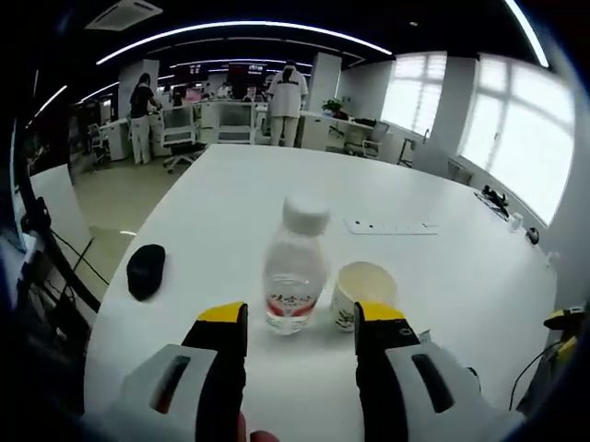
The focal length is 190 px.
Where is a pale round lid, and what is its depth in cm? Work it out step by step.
Pixel: (306, 214)
Edge pixels: (283, 210), (328, 219)
Span in pixels = sqrt((328 - 283)^2 + (219 - 210)^2) = 46 px
Real span ≈ 2.8 cm
Distance from the camera = focal length * real span / span in pixels = 190 * 2.8 / 46 = 11.6 cm
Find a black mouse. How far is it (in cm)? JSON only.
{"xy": [146, 262], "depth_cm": 21.8}
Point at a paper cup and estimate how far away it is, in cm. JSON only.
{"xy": [361, 281], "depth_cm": 20.2}
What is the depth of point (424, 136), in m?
2.380
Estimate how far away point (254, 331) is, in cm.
20.6
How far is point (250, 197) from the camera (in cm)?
45.2
